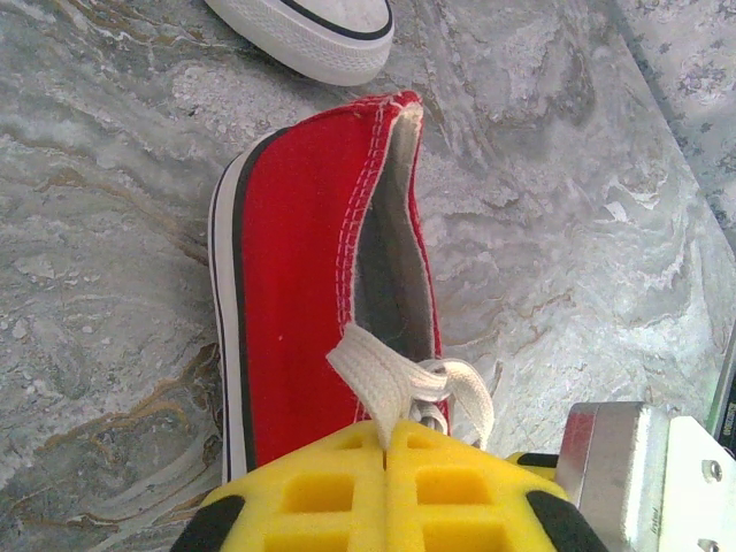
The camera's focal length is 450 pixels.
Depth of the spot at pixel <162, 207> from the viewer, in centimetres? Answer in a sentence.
The spot at pixel <162, 207> is at a depth of 17.6cm.

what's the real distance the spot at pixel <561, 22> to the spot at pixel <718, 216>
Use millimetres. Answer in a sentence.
The direct distance between the spot at pixel <561, 22> and the spot at pixel <718, 216> works out to 379mm.

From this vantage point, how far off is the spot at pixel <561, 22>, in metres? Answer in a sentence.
Relative to the camera, the spot at pixel <561, 22> sits at a depth of 0.439m.

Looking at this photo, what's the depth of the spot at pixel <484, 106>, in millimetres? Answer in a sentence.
The spot at pixel <484, 106> lies at roughly 323mm from the camera.

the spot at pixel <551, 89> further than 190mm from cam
yes

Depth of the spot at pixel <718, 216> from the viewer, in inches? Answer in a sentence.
Measured from the camera, the spot at pixel <718, 216> is 24.2in away.

